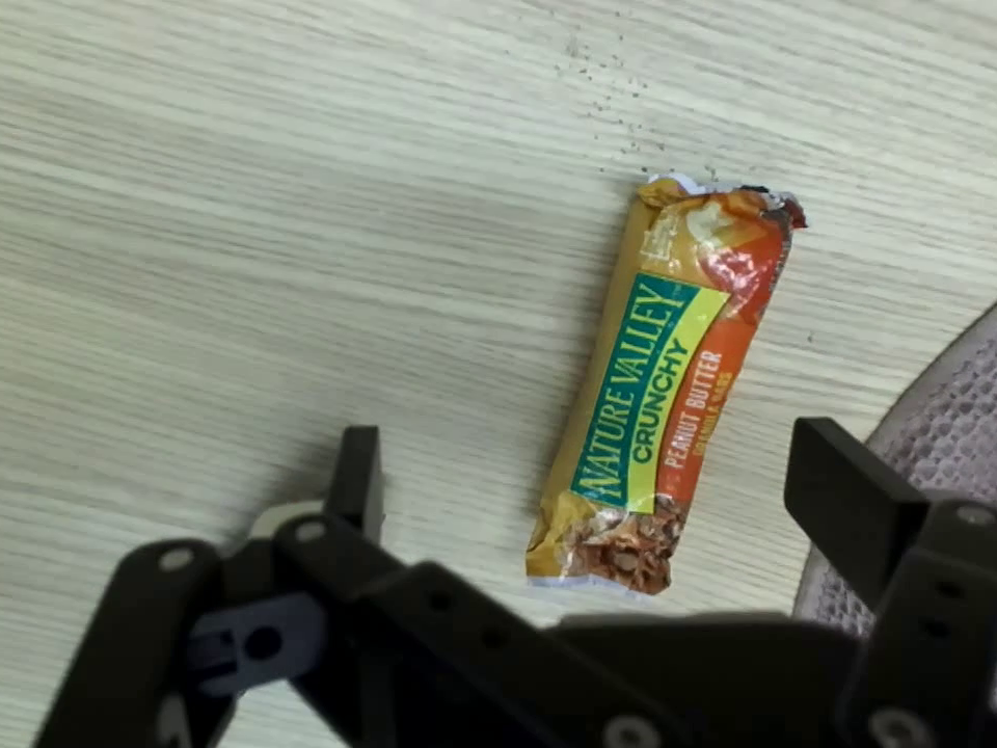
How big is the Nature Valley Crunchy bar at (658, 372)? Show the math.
Physical size ≈ 12.1 cm
Edge pixels: (580, 581), (729, 185)
Apparent size = sqrt((729 - 580)^2 + (581 - 185)^2) = 423 px
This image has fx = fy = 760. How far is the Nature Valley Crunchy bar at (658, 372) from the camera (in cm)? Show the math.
Depth = focal length * physical size / apparent size = 760 * 12.1 / 423 = 21.7 cm
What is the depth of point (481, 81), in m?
0.212
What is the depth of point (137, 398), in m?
0.241
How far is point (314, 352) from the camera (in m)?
0.235
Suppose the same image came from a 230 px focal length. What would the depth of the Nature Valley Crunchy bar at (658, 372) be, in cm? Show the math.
Depth = focal length * physical size / apparent size = 230 * 12.1 / 423 = 6.6 cm
